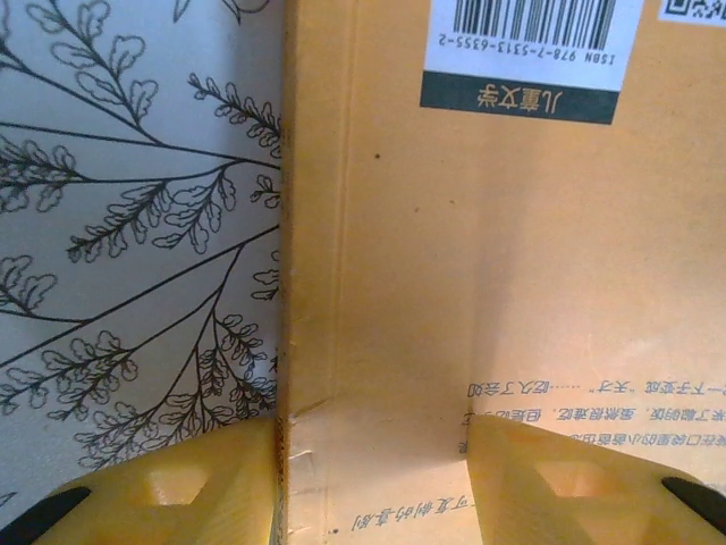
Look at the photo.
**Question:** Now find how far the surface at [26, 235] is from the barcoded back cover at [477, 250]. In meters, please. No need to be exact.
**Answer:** Just about 0.07 m.

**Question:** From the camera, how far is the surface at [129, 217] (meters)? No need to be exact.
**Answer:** Its depth is about 0.07 m.

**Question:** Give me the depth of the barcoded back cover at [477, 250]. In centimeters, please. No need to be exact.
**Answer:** 8 cm from the camera.

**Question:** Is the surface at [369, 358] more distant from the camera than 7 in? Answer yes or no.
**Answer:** No.

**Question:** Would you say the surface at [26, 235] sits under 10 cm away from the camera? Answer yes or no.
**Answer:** Yes.

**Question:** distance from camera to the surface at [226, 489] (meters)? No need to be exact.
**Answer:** It's roughly 0.06 m from the lens.

